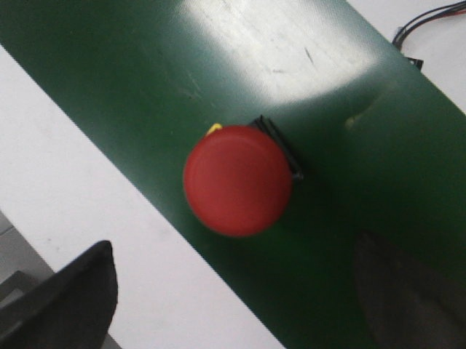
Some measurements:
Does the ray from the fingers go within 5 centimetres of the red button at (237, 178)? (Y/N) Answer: Y.
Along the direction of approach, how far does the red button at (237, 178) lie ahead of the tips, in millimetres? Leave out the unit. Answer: 13
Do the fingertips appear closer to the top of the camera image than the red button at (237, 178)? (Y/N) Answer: N.
